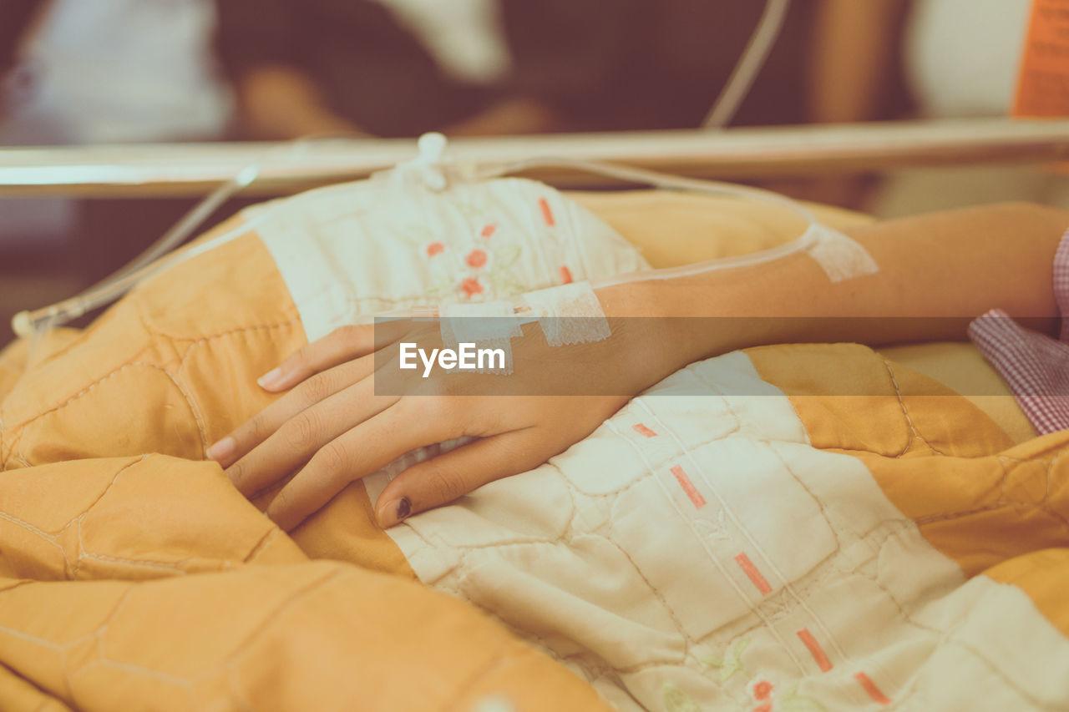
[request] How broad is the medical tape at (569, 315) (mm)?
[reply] 24 mm
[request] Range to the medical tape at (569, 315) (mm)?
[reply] 301 mm
